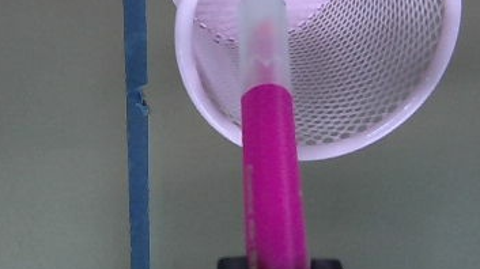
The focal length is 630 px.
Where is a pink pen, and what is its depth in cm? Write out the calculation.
Position in the image: (273, 189)
Edge pixels: (245, 196), (301, 192)
Apparent size = sqrt((301 - 245)^2 + (196 - 192)^2) = 56 px
Real size ≈ 1.5 cm
Depth = focal length * real size / apparent size = 630 * 1.5 / 56 = 16.9 cm
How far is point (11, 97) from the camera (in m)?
0.29
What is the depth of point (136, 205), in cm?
32.1
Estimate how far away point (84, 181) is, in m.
0.31
